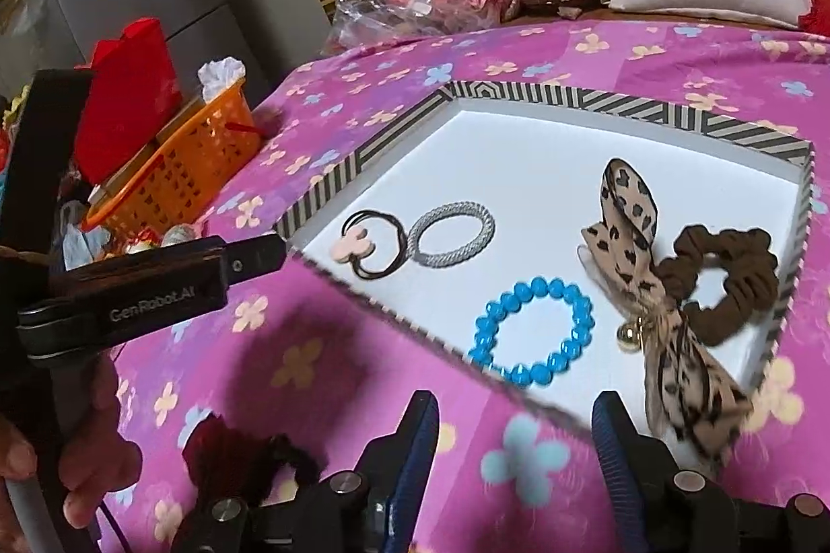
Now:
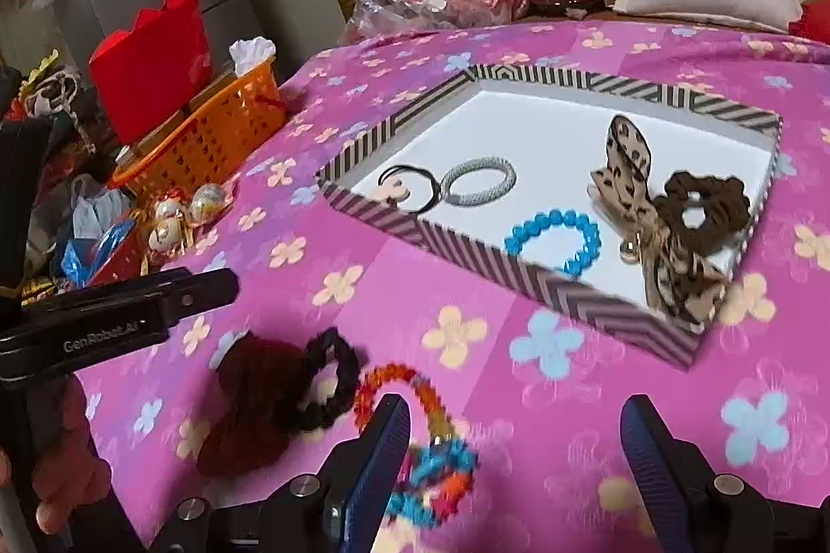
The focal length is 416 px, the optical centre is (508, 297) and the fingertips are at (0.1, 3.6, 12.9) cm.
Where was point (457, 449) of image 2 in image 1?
out of view
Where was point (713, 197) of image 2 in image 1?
[734, 262]
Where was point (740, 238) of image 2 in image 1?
[767, 316]
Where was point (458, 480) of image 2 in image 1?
out of view
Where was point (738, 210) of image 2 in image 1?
[765, 286]
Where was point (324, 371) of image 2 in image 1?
[283, 474]
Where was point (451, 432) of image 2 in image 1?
out of view
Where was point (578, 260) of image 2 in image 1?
[565, 351]
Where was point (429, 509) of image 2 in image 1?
out of view
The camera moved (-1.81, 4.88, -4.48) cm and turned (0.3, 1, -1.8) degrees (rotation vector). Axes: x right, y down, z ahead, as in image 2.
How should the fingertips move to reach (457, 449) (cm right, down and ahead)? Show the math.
Same point in image 1: out of view, so can't triangulate
Depth by eye ~ 17.9 cm
Right of the camera ~ -2.3 cm
Down from the camera ~ 6.9 cm
From the fingertips = (right, down, depth) - fingertips = (-2.3, 6.9, 17.9) - (0.1, 3.6, 12.9) = (-2.4, 3.3, 5.0) cm
Between the fingers? no
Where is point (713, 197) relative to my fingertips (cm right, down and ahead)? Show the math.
Same point in image 1: (734, 262)
Lens distortion: too large to triangulate
Depth by eye ~ 23.0 cm
Right of the camera ~ 12.6 cm
Down from the camera ~ -6.2 cm
From the fingertips = (right, down, depth) - fingertips = (12.6, -6.2, 23.0) - (0.1, 3.6, 12.9) = (12.5, -9.8, 10.1) cm
Between the fingers? no
